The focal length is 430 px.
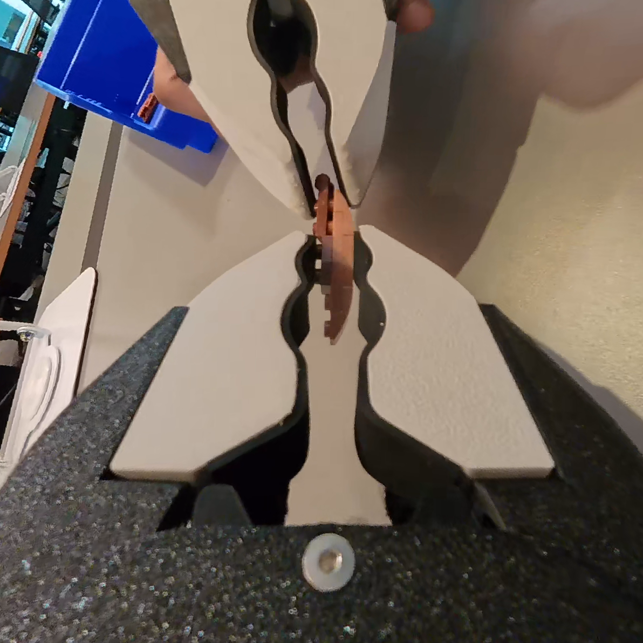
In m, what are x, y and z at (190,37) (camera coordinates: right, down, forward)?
(-0.040, -0.088, 0.124)

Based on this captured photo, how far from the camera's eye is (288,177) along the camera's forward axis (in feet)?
0.426

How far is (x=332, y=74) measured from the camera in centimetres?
12.1

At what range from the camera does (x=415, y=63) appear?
0.198m

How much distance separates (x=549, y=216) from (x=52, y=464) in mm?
148

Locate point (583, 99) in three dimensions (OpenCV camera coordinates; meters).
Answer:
(0.091, -0.078, 0.139)

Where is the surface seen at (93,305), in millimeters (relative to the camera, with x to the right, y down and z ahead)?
(-226, -20, 439)

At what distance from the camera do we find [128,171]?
0.478 metres

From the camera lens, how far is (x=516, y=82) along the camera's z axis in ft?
0.517

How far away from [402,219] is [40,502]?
0.518 feet

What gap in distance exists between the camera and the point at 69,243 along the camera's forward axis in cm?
57.1

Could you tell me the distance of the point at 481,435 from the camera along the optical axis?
70 mm

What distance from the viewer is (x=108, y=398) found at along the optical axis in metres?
0.078

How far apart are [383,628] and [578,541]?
2.8cm

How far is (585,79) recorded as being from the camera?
0.457ft
